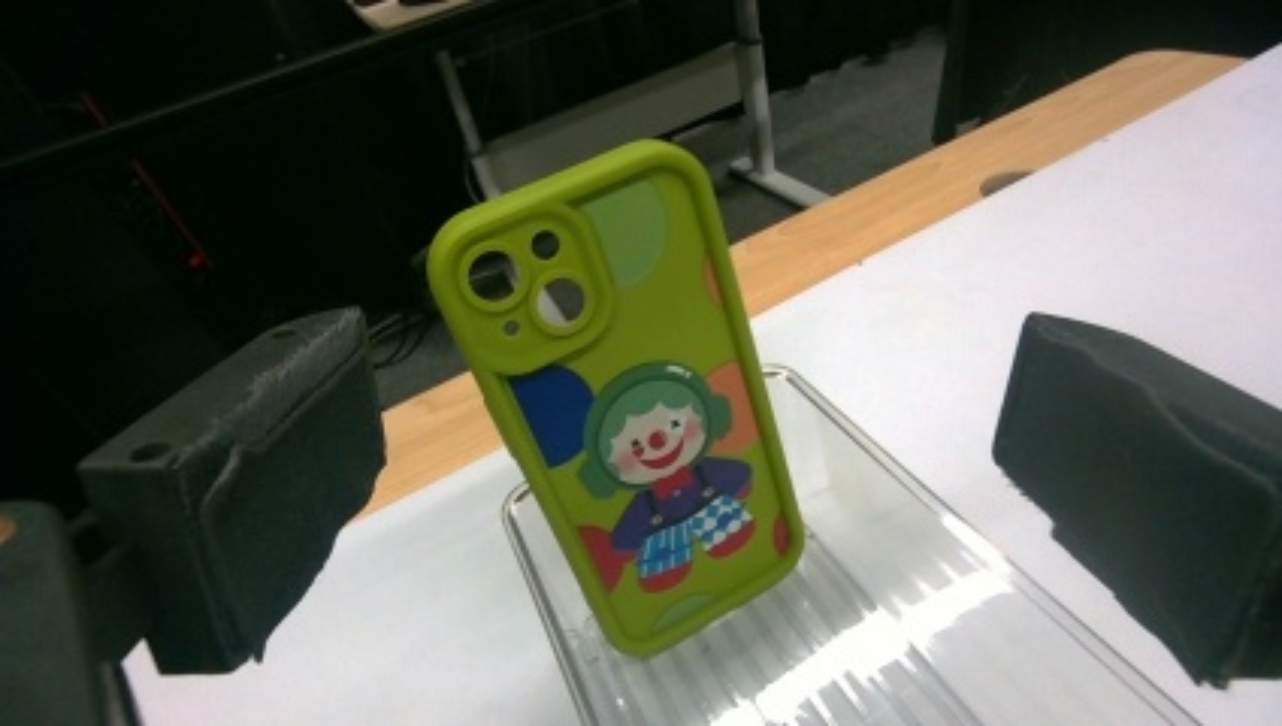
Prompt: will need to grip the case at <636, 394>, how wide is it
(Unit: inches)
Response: 2.9 inches

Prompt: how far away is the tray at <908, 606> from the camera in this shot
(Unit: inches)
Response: 8.5 inches

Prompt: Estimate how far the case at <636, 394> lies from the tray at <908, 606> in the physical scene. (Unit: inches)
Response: 4.7 inches

